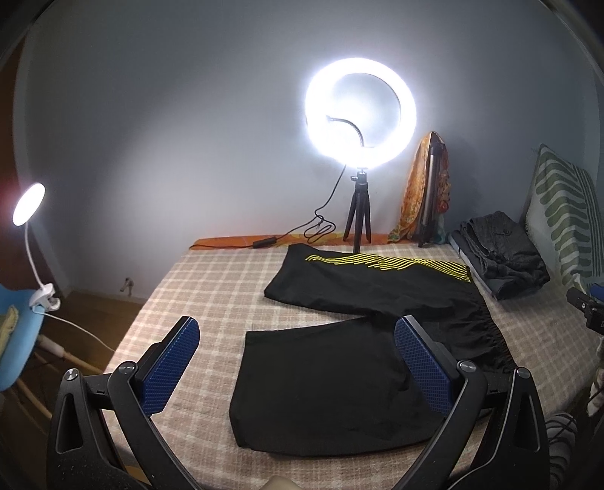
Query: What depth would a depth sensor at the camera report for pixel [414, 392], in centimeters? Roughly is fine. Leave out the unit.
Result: 26
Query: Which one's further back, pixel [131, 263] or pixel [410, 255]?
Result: pixel [131, 263]
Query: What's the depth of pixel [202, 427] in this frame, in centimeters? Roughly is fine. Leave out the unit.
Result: 23
